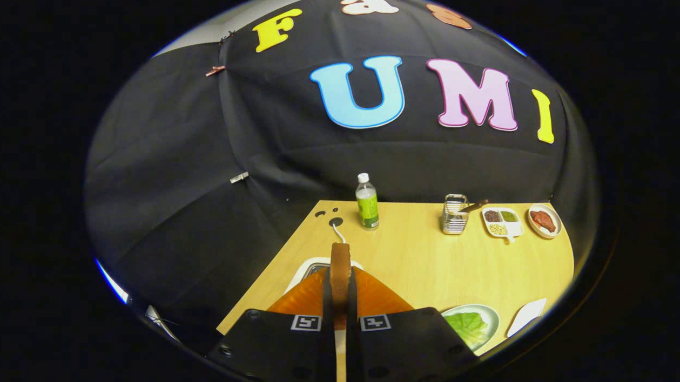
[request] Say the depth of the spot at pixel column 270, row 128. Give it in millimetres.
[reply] 687 mm.
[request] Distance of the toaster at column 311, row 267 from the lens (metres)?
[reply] 0.296 m.
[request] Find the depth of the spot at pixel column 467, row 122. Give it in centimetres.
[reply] 43.9 cm.
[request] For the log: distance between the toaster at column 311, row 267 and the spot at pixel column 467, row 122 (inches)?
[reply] 26.2 in.
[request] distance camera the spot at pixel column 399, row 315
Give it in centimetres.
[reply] 6.3 cm.
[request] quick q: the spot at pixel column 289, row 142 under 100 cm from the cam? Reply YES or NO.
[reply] YES.
